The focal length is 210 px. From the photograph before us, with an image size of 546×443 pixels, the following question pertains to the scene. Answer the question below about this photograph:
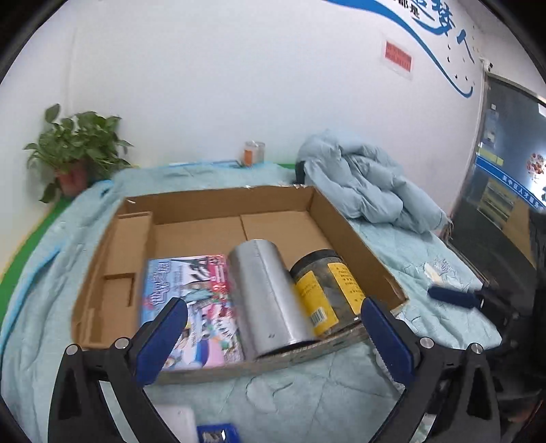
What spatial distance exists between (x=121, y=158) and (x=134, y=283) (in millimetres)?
767

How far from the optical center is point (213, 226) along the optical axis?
0.443 meters

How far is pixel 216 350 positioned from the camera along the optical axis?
8.08 inches

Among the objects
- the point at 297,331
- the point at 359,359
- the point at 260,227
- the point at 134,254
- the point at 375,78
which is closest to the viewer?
the point at 297,331

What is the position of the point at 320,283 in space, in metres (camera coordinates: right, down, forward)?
(0.057, 0.056, 0.244)

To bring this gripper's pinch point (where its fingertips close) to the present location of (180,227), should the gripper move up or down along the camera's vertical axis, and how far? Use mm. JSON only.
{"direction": "up", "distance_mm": 54}

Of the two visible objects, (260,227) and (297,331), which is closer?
(297,331)

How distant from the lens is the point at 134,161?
0.728m

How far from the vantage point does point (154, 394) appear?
16.9 cm

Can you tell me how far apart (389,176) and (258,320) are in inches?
20.36

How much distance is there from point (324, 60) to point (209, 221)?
0.880 meters

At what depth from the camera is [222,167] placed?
0.760 m

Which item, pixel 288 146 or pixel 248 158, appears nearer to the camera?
pixel 248 158

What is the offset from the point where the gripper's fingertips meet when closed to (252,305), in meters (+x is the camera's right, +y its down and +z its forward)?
(-0.022, 0.040, 0.085)

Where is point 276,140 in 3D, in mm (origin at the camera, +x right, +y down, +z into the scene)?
(15, -429, 873)

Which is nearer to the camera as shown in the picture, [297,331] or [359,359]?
[297,331]

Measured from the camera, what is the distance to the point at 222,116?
746 millimetres

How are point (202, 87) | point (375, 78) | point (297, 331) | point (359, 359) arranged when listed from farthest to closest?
1. point (375, 78)
2. point (202, 87)
3. point (359, 359)
4. point (297, 331)

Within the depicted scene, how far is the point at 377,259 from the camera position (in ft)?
0.998

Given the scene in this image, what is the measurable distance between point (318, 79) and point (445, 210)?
1.950 m

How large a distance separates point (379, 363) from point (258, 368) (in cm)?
17.6

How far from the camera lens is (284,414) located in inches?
6.95

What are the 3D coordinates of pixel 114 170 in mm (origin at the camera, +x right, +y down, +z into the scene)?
(-624, -257, 624)

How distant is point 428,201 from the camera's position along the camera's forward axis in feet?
1.515

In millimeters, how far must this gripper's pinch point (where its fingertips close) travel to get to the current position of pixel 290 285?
116

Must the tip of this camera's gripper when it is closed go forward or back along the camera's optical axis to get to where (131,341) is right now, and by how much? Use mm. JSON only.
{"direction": "back", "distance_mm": 70}

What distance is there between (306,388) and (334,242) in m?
0.285
